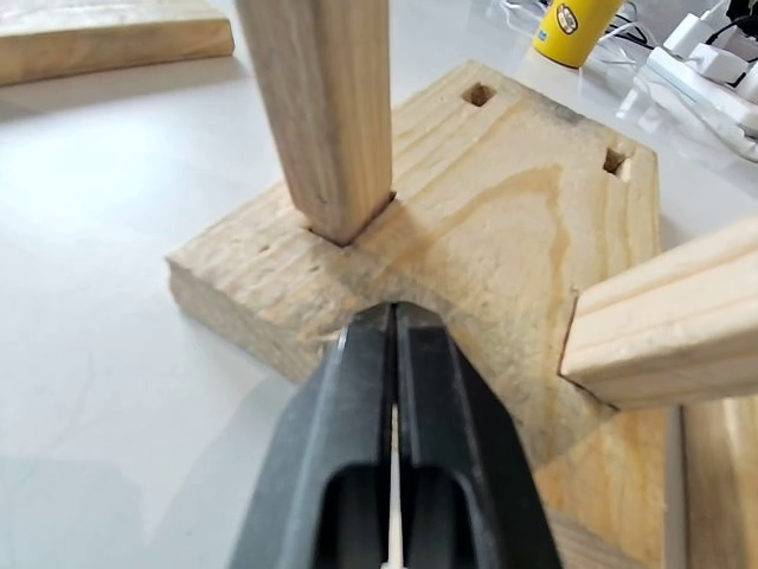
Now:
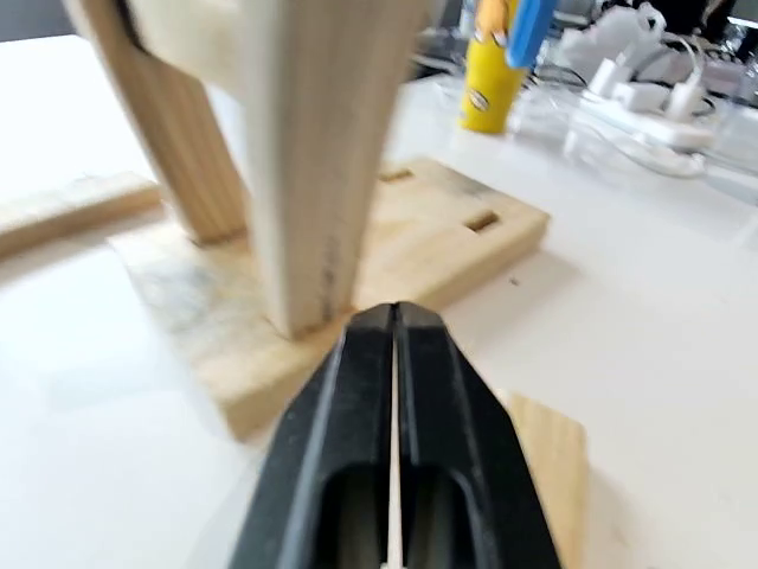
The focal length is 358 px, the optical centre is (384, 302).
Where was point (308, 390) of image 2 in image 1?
on the gripper
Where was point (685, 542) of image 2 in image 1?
out of view
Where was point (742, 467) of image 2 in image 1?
out of view
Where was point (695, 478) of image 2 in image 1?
out of view
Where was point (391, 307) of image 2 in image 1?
on the gripper
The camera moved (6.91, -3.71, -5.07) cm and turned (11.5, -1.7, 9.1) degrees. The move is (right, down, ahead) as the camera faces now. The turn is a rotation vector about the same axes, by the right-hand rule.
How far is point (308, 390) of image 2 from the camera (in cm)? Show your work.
Same point in image 1: it moves with the camera, so can't triangulate
Estimated depth: about 6.9 cm
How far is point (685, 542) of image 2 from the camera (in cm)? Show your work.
Same point in image 1: out of view, so can't triangulate
Estimated depth: about 13.2 cm
